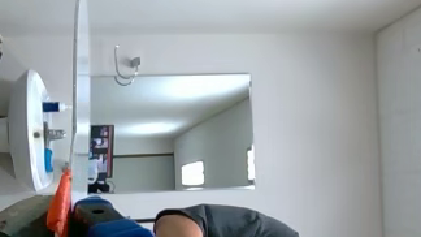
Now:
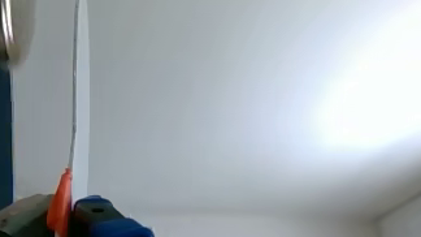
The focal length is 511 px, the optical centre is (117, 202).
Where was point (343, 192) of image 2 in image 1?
[342, 3]
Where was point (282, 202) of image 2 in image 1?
[276, 17]
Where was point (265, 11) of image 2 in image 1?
out of view
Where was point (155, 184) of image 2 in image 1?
[140, 1]
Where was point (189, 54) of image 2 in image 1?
out of view
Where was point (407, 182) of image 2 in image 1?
out of view
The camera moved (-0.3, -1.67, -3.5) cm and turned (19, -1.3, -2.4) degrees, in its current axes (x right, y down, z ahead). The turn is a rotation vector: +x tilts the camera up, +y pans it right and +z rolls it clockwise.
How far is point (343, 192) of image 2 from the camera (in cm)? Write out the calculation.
In image 1: (342, 3)
Lens distortion: small
Corrected for the turn = (342, 3) rotated by (-19, 1.3, 2.4) degrees = (345, 190)
Shift in x = 345 - 343 = 2 px, too small to triangulate
Estimated depth ≈ 234.6 cm
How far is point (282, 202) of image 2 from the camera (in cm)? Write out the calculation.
In image 1: (276, 17)
Lens distortion: small
Corrected for the turn = (276, 17) rotated by (-19, 1.3, 2.4) degrees = (283, 200)
Shift in y = 200 - 202 = -2 px, too small to triangulate
Estimated depth ≈ 246.1 cm
